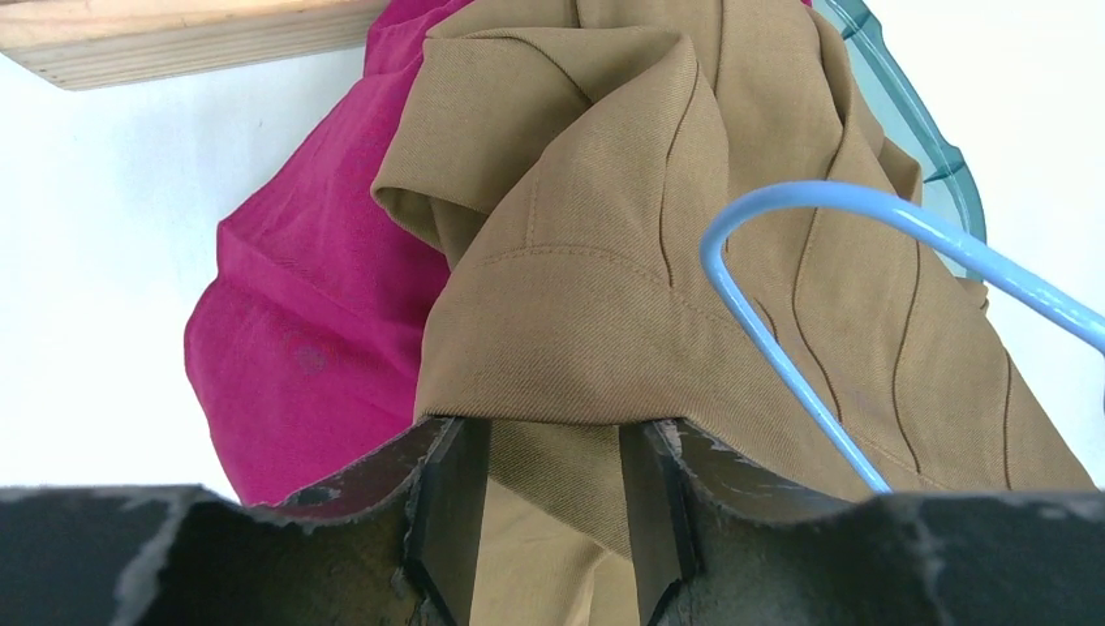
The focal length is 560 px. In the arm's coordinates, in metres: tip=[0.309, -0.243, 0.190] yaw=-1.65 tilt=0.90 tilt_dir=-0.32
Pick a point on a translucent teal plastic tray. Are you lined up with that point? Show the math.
Translucent teal plastic tray: pixel (953, 201)
Going straight down, the gripper lands at: (554, 385)
Offset right in the image ≈ 0.267 m
Offset up in the image ≈ 0.078 m
Image right, in the arm's axes = (cos(yaw), sin(yaw)) = (cos(-1.65), sin(-1.65)) = (-0.079, -0.997)
Image up, in the arm's axes = (-sin(yaw), cos(yaw)) = (0.997, -0.079)
Move = offset right × image right + offset up × image up = 0.267 × (-0.079, -0.997) + 0.078 × (0.997, -0.079) = (0.057, -0.272) m
Target = tip + move = (0.309, -0.243) + (0.057, -0.272) = (0.366, -0.515) m
Distance to move = √(0.057² + (-0.272)²) = 0.278 m
Lined up (within 0.02 m)? 0.278 ≥ 0.02, so no
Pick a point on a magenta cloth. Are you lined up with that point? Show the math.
Magenta cloth: pixel (312, 309)
Going straight down, the gripper lands at: (554, 385)
Offset right in the image ≈ -0.069 m
Offset up in the image ≈ 0.021 m
Image right, in the arm's axes = (cos(yaw), sin(yaw)) = (cos(-1.65), sin(-1.65)) = (-0.079, -0.997)
Image up, in the arm's axes = (-sin(yaw), cos(yaw)) = (0.997, -0.079)
Move = offset right × image right + offset up × image up = -0.069 × (-0.079, -0.997) + 0.021 × (0.997, -0.079) = (0.026, 0.067) m
Target = tip + move = (0.309, -0.243) + (0.026, 0.067) = (0.335, -0.176) m
Distance to move = √(0.026² + 0.067²) = 0.072 m
Lined up (within 0.02 m)? 0.072 ≥ 0.02, so no
